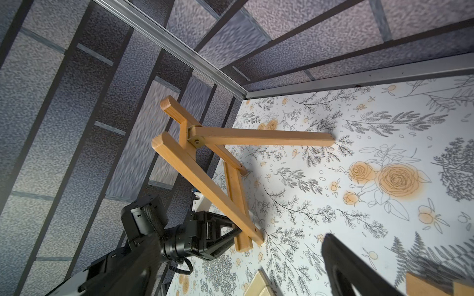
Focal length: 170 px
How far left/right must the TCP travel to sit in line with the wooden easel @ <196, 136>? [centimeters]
5.6 left
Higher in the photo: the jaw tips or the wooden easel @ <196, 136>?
the wooden easel @ <196, 136>
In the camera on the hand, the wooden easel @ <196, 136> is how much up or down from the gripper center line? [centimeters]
0.8 up
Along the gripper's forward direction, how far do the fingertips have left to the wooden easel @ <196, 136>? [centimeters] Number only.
13.2
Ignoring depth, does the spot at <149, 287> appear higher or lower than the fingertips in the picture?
lower
